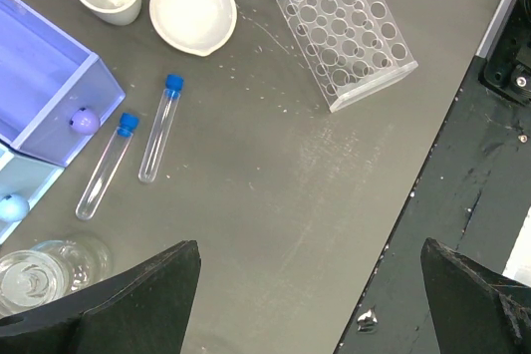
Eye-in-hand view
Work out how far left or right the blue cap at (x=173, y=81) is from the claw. Left: 4.3 inches
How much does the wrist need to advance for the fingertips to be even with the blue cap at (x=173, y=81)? Around 7.4 inches
